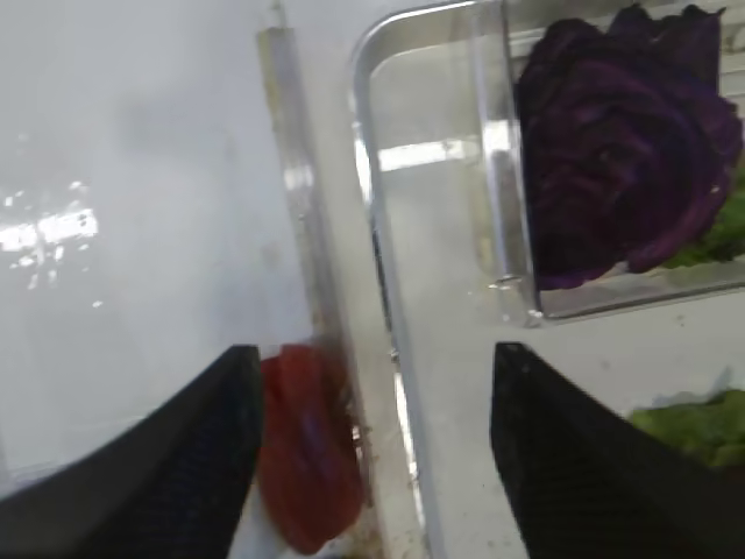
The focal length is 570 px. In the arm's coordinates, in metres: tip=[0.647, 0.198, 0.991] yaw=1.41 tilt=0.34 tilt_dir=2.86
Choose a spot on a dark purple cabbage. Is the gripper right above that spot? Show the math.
Dark purple cabbage: pixel (632, 134)
Where the gripper would land: (360, 299)
Error right in the image ≈ 0.113 m
Error up in the image ≈ 0.073 m
Image right, in the arm's axes = (cos(yaw), sin(yaw)) = (cos(1.41), sin(1.41)) = (0.160, 0.987)
Image up, in the arm's axes = (-sin(yaw), cos(yaw)) = (-0.987, 0.160)
Move = error right × image right + error up × image up = 0.113 × (0.160, 0.987) + 0.073 × (-0.987, 0.160) = (-0.054, 0.123) m
New position = tip + move = (0.647, 0.198) + (-0.054, 0.123) = (0.593, 0.321) m
Length of the move = √((-0.054)² + 0.123²) = 0.134 m
Lined up (within 0.02 m)? 0.134 ≥ 0.02, so no
